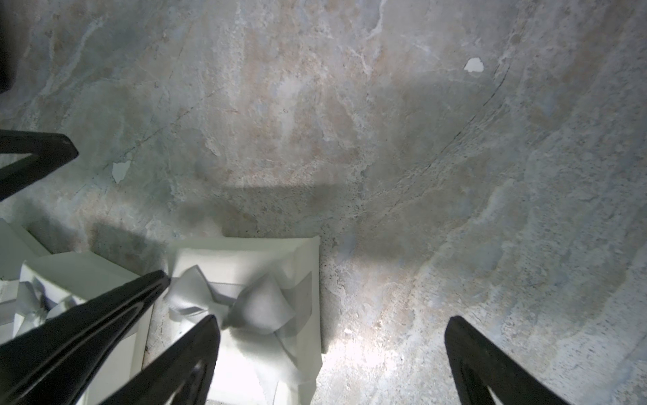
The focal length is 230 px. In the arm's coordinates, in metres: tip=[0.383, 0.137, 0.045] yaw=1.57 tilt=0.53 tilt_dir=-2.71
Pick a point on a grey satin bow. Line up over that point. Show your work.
Grey satin bow: pixel (264, 313)
Spot straight below the gripper: (348, 289)
Gap right in the image ≈ -0.030 m
Gap up in the image ≈ 0.004 m
Image right, in the arm's axes = (cos(yaw), sin(yaw)) = (cos(1.57), sin(1.57)) = (0.001, 1.000)
Image up, in the arm's axes = (-sin(yaw), cos(yaw)) = (-1.000, 0.001)
Move = gap right · image right + gap up · image up = -0.030 · (0.001, 1.000) + 0.004 · (-1.000, 0.001) = (-0.004, -0.030) m
Target = tip + move = (0.383, 0.137) + (-0.004, -0.030) = (0.379, 0.107) m
Distance to move = √((-0.004)² + (-0.030)²) = 0.030 m
Already lined up (within 0.02 m)? 0.030 ≥ 0.02, so no
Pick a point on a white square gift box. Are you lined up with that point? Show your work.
White square gift box: pixel (246, 280)
Spot straight below the gripper: (348, 289)
Gap right in the image ≈ -0.039 m
Gap up in the image ≈ 0.016 m
Image right, in the arm's axes = (cos(yaw), sin(yaw)) = (cos(1.57), sin(1.57)) = (0.001, 1.000)
Image up, in the arm's axes = (-sin(yaw), cos(yaw)) = (-1.000, 0.001)
Move = gap right · image right + gap up · image up = -0.039 · (0.001, 1.000) + 0.016 · (-1.000, 0.001) = (-0.016, -0.039) m
Target = tip + move = (0.383, 0.137) + (-0.016, -0.039) = (0.367, 0.098) m
Distance to move = √((-0.016)² + (-0.039)²) = 0.042 m
Lined up (within 0.02 m)? 0.042 ≥ 0.02, so no
